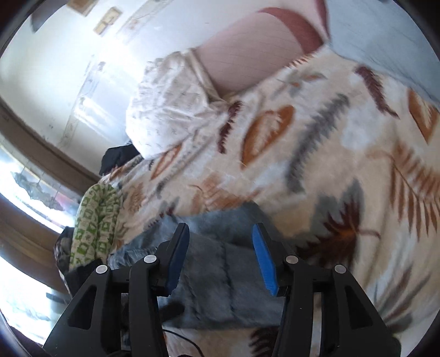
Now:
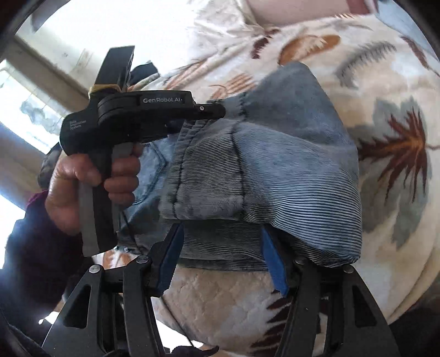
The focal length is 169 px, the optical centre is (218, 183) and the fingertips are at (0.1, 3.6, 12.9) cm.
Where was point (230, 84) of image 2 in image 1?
[206, 186]
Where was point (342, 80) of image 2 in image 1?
[291, 185]
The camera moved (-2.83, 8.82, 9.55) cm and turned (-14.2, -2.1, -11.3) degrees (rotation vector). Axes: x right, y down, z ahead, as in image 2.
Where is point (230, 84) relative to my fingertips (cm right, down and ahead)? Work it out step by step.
Same point in image 1: (206, 186)
Lens distortion: too large to triangulate
Estimated depth ≈ 25.7 cm
Right of the camera ≈ 2.2 cm
Down from the camera ≈ -17.1 cm
Offset = (right, down, depth) − fingertips = (2.2, -17.1, 25.7) − (0.1, 3.6, 12.9) = (2.1, -20.7, 12.8) cm
Between the fingers? no
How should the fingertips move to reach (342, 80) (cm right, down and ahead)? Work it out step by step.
Same point in image 1: (291, 185)
Lens distortion: too large to triangulate
Estimated depth ≈ 13.3 cm
Right of the camera ≈ 15.0 cm
Down from the camera ≈ -12.4 cm
Offset = (right, down, depth) − fingertips = (15.0, -12.4, 13.3) − (0.1, 3.6, 12.9) = (14.9, -16.0, 0.4) cm
Between the fingers? no
